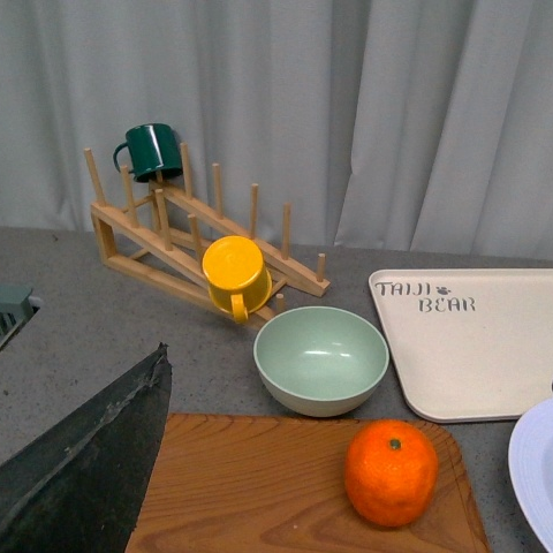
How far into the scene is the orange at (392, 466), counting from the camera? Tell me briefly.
The camera is 33.1cm from the orange at (392, 466).
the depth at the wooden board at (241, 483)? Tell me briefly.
Maybe 38.2cm.
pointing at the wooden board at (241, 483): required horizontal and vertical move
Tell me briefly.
Move 7.2cm left and 26.8cm down to align with the wooden board at (241, 483).
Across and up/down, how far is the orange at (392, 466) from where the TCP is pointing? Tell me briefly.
4.5cm right and 21.3cm down to line up with the orange at (392, 466).
